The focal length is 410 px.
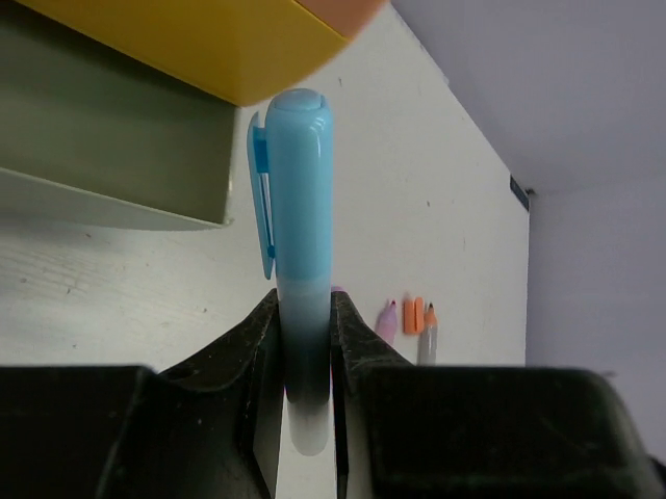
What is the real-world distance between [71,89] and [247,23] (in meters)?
0.132

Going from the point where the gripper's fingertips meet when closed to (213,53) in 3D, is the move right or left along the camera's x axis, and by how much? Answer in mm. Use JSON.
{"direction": "left", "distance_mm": 45}

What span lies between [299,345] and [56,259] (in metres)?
0.200

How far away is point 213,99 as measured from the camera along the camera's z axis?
0.233 metres

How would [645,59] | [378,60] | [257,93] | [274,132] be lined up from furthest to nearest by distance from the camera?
[645,59], [378,60], [257,93], [274,132]

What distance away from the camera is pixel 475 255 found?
2.127ft

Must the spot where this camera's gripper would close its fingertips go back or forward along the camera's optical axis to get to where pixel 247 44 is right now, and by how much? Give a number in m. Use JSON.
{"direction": "forward", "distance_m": 0.027}

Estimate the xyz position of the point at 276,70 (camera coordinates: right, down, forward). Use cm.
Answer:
(-2.3, -8.8, 19.5)

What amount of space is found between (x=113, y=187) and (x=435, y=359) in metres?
0.416

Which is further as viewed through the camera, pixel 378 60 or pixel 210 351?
pixel 378 60

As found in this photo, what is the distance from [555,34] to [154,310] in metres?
0.628

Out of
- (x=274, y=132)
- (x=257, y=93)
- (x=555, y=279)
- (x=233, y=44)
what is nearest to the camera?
(x=274, y=132)

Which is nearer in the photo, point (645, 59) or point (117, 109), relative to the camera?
point (117, 109)

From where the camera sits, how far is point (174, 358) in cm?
28.5

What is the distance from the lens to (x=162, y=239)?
28.8cm

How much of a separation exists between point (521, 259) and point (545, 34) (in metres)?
0.401

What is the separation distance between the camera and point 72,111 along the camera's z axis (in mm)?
231

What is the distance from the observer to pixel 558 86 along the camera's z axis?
2.113 feet

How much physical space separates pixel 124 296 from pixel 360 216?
0.259 meters

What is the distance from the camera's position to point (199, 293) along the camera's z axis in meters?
0.304

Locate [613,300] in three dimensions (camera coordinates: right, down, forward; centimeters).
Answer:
(53.7, 8.9, 75.3)

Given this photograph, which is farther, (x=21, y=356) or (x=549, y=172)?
(x=549, y=172)

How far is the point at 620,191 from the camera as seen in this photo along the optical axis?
0.813 meters

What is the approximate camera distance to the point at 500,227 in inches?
28.85

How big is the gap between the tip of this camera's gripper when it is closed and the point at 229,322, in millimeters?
188

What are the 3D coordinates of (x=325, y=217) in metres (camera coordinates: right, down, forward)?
(0.000, -0.008, 0.093)

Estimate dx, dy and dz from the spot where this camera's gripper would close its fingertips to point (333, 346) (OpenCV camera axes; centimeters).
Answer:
(0.7, 0.5, -5.5)
